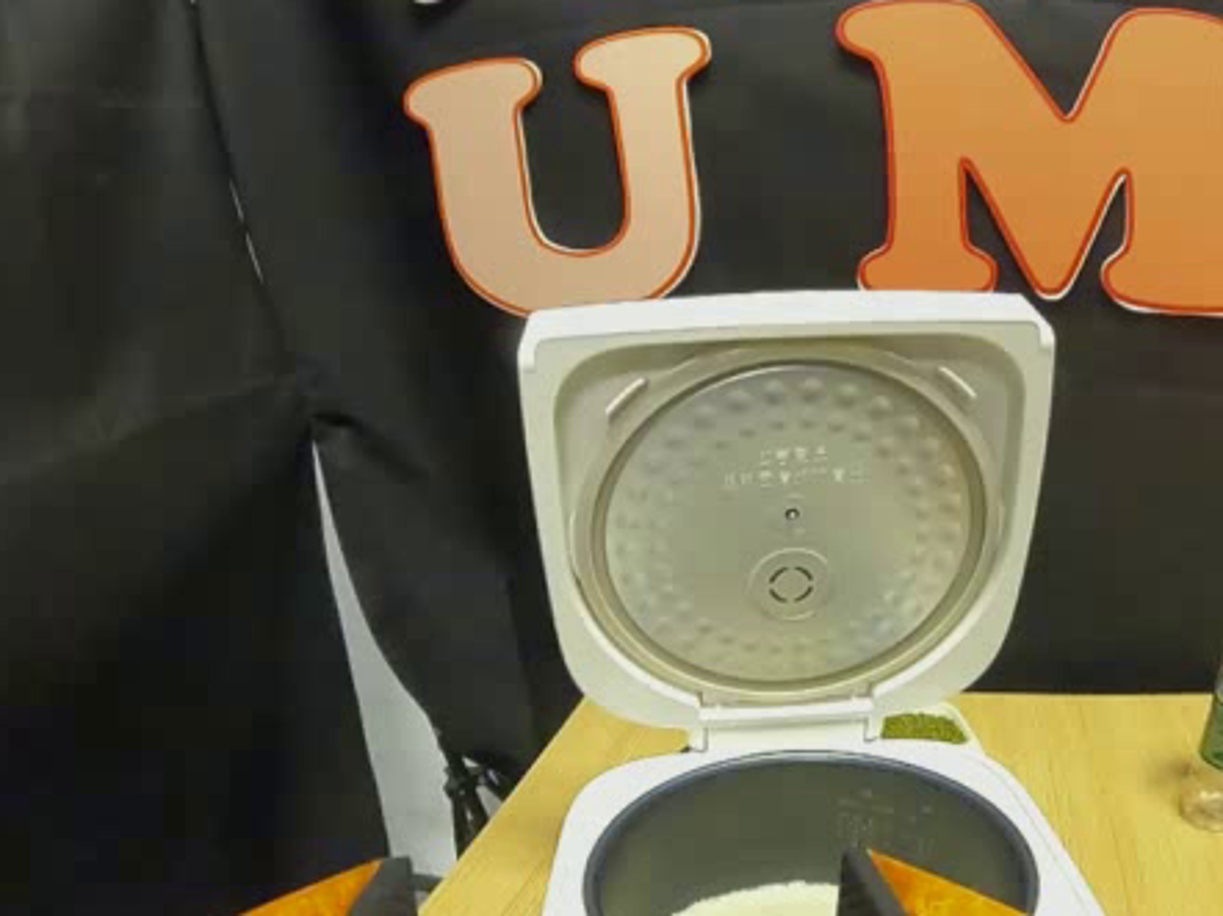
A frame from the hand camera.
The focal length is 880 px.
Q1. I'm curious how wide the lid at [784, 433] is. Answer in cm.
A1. ~23.7 cm

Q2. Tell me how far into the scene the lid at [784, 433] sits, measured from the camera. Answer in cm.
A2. ~39.1 cm

